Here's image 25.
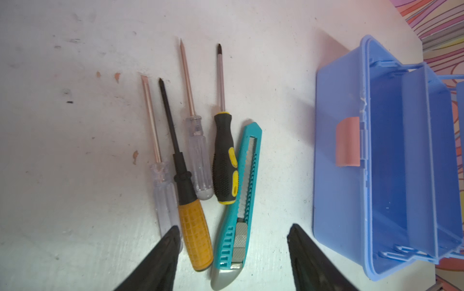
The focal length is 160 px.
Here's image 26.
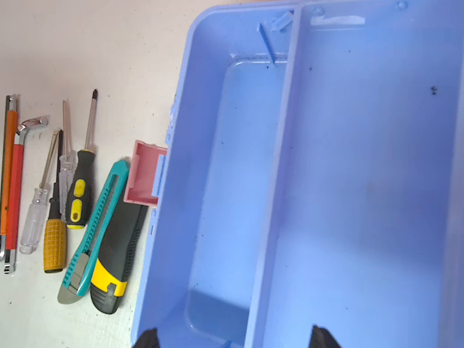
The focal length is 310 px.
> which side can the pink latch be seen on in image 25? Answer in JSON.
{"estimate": "right"}
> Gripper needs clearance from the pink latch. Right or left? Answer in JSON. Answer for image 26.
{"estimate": "right"}
